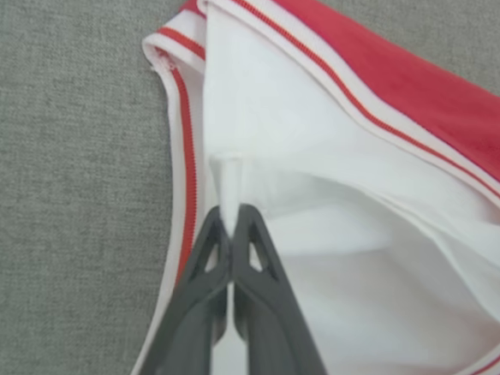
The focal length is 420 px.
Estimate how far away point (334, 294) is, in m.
0.146
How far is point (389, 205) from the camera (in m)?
0.147
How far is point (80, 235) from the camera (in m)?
0.132
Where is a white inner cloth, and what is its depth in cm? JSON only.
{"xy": [404, 252], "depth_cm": 15.0}
